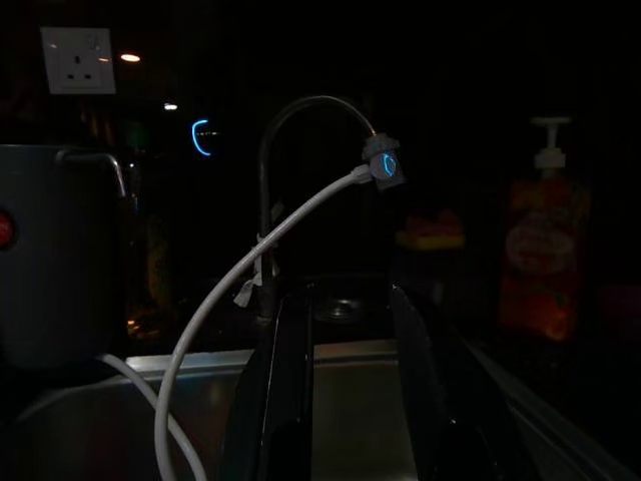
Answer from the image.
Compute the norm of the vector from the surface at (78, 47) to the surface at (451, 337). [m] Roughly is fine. approx. 0.59 m
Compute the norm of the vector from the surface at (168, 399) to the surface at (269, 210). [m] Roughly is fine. approx. 0.25 m
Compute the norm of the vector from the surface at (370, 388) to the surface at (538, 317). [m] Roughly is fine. approx. 0.22 m
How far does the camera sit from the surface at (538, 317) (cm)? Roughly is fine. approx. 48 cm
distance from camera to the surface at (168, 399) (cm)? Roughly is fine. approx. 35 cm
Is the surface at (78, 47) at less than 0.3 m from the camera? no
